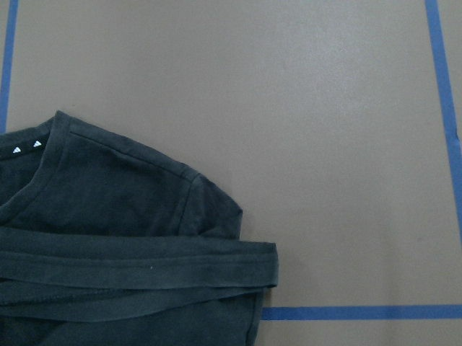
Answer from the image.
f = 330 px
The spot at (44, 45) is 0.000 m above the tabletop.
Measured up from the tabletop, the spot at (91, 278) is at 0.015 m.
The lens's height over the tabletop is 0.276 m.
